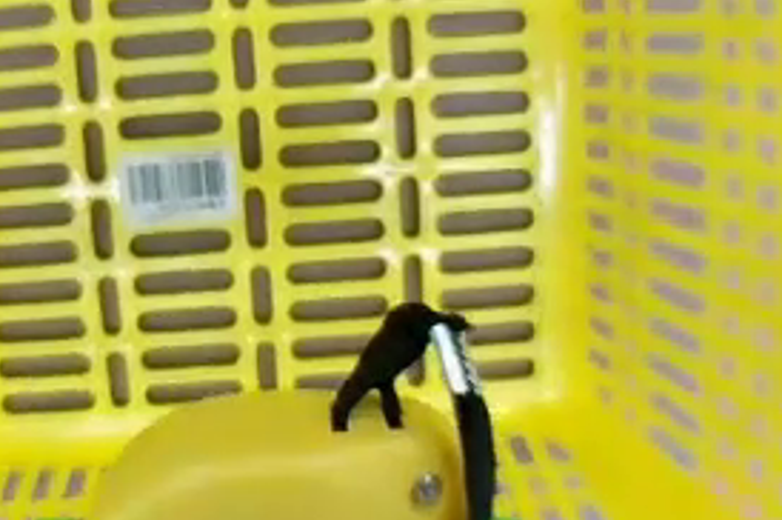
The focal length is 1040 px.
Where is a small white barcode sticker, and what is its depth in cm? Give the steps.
Position in the image: (166, 190)
Edges: (120, 193), (231, 182)
Size in the image = sqrt((231 - 120)**2 + (193 - 182)**2) = 112 px
Physical size ~ 3.8 cm
Distance from the camera = focal length * physical size / size in the image = 1040 * 3.8 / 112 = 35.3 cm
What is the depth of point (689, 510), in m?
0.279
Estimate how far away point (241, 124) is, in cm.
34.9
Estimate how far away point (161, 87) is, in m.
0.348
